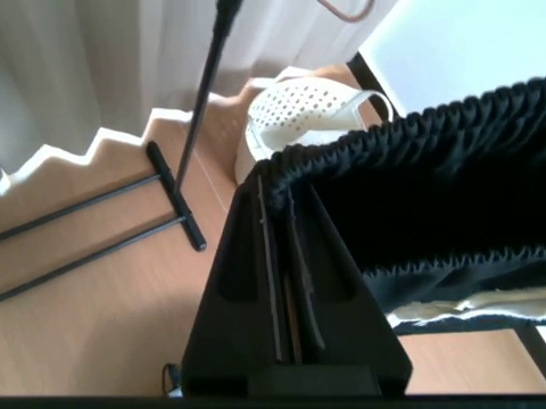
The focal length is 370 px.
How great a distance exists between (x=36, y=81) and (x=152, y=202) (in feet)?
1.662

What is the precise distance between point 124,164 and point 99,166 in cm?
8.0

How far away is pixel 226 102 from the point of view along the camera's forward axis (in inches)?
56.17

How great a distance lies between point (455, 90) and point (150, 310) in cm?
133.8

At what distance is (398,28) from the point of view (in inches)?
60.40

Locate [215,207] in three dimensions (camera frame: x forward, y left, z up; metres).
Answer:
(1.260, 0.200, -0.009)

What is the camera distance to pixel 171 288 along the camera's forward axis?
111.4 cm

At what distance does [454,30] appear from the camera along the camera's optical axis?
1353mm

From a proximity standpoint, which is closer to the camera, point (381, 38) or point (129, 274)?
point (129, 274)

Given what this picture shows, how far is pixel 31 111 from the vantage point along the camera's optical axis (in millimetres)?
879

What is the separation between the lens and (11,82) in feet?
2.526

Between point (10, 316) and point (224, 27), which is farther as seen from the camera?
point (10, 316)

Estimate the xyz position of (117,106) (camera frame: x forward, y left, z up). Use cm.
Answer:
(103.4, 45.0, 28.5)

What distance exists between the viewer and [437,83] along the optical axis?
1.494 m

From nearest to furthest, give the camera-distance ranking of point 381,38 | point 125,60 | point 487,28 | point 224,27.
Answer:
point 224,27, point 125,60, point 487,28, point 381,38

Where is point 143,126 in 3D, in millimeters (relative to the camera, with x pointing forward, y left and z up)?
(1190, 428, 258)

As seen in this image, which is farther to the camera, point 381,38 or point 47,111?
point 381,38

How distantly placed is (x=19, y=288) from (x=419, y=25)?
1640 mm

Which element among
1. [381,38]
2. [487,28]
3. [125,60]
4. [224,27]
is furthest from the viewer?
[381,38]

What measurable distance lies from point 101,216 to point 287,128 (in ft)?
2.221

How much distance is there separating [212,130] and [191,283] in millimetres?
580

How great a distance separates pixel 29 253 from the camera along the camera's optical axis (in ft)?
3.359

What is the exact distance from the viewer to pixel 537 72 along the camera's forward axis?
3.915 ft
